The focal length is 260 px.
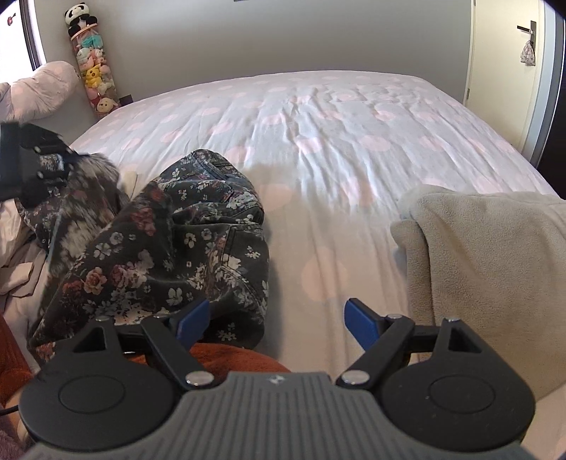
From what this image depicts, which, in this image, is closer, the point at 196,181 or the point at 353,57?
the point at 196,181

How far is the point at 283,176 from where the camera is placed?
0.442 meters

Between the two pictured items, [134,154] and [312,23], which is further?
[312,23]

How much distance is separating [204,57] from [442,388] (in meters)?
2.125

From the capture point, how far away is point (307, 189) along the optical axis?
410mm

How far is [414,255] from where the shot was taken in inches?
9.16

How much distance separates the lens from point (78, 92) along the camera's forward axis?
4.588 ft

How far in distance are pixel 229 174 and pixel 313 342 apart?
0.951 feet

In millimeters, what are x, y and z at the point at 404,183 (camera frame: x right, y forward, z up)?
(206, 402, 90)

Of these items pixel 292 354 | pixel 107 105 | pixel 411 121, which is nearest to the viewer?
pixel 292 354

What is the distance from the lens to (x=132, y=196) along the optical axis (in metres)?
0.449

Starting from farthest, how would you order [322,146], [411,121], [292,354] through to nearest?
[411,121] → [322,146] → [292,354]

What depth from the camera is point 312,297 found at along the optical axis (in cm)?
27.6

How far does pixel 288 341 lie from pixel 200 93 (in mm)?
1055

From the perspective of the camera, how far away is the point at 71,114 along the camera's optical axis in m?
1.397

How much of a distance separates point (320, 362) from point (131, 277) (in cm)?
18.9

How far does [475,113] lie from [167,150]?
2.196 metres

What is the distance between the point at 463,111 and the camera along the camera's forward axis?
661 mm

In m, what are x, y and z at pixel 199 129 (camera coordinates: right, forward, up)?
(-0.220, 0.646, 0.292)

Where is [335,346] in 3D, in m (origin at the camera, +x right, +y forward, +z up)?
(0.052, 0.234, -0.104)

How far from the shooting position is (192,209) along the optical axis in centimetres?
32.0

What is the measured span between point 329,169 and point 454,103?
72.9 cm

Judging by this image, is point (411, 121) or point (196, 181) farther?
point (411, 121)
